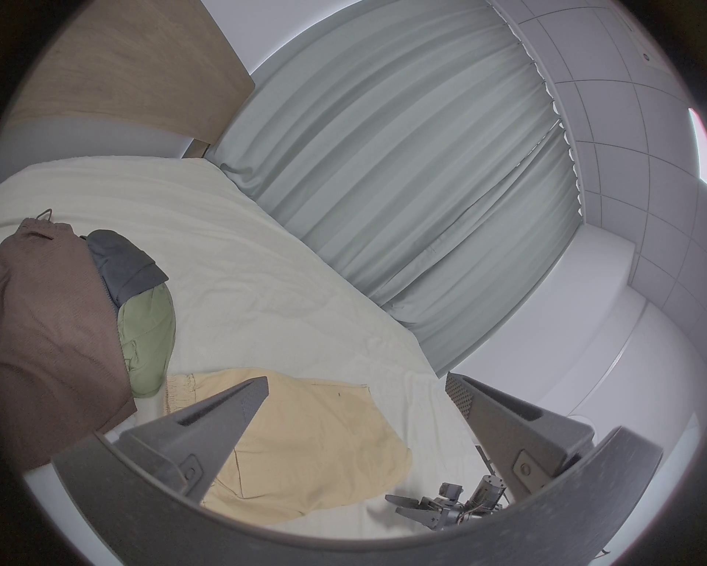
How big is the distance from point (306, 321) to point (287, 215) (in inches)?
29.17

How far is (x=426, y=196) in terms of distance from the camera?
3.582 ft

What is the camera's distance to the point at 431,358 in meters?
1.82

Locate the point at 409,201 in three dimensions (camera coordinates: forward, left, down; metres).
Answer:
(1.090, -0.345, -0.507)

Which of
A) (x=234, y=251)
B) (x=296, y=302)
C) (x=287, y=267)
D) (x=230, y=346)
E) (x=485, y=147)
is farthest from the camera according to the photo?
(x=485, y=147)

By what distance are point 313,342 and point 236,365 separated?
232 mm

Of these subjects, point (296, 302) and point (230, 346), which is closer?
point (230, 346)

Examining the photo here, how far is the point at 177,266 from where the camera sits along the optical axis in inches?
11.39

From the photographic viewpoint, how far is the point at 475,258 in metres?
1.32

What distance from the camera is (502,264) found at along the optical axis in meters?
1.41

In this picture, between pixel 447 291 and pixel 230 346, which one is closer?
pixel 230 346

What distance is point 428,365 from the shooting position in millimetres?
1275

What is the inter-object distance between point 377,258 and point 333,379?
958 millimetres

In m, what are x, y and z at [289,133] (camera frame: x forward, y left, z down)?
(0.809, 0.333, -0.783)

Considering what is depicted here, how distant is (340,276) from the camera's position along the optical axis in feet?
4.00

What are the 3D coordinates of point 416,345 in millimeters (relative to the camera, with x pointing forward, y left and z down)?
(1449, -507, 491)

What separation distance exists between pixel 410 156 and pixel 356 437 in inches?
50.19

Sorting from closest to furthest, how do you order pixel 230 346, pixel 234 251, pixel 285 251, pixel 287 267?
pixel 230 346 < pixel 234 251 < pixel 287 267 < pixel 285 251

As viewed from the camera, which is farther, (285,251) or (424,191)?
(424,191)

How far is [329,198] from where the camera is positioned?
102.3cm

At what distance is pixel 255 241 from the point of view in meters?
0.63

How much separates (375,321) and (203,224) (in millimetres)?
907

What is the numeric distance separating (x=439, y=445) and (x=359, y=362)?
443 mm
